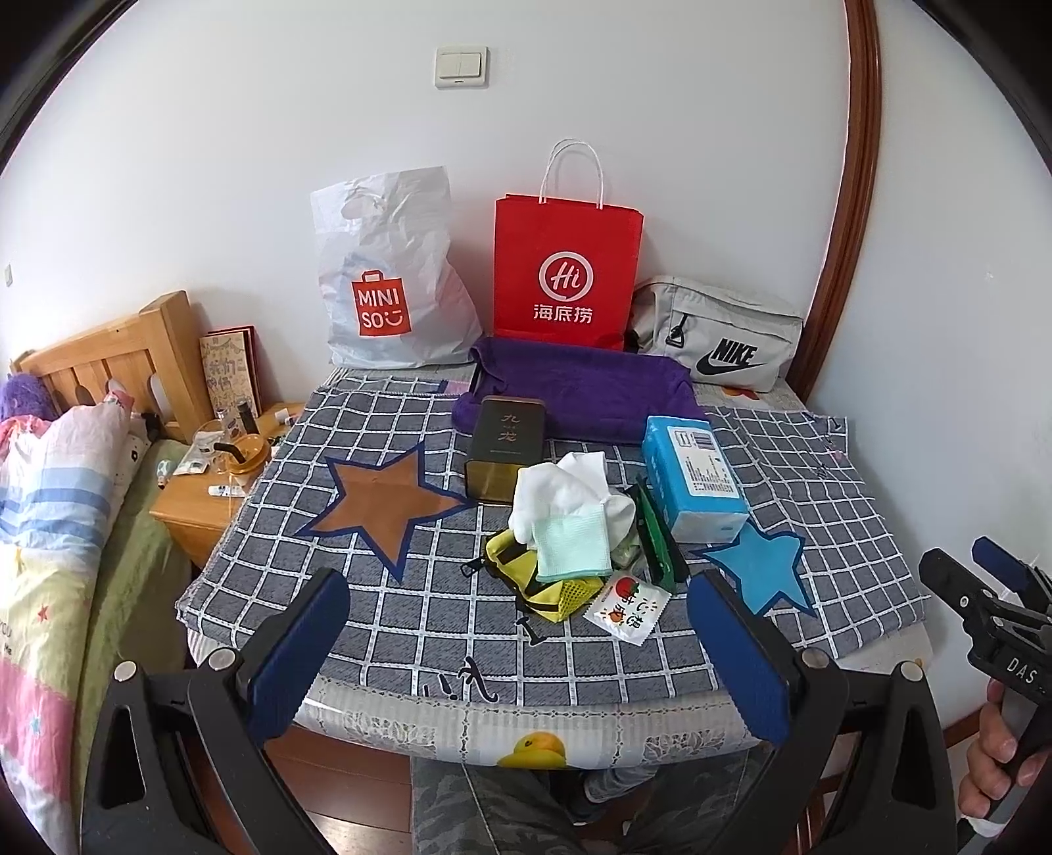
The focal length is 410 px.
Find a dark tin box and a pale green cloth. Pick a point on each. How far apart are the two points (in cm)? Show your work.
Dark tin box: pixel (503, 448), depth ≈ 41.8 cm
Pale green cloth: pixel (571, 546), depth ≈ 33.7 cm
Offset across the image ≈ 10.4 cm
Depth offset = 41.8 - 33.7 = 8.1 cm
Distance = sqrt(offset across the image^2 + depth offset^2) = sqrt(10.4^2 + 8.1^2) = 13.2 cm
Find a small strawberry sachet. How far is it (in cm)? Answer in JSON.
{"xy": [628, 609], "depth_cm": 34.4}
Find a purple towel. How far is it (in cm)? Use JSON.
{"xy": [579, 389], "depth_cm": 62.1}
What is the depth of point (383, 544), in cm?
38.5
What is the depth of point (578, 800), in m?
0.579
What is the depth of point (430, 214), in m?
0.466
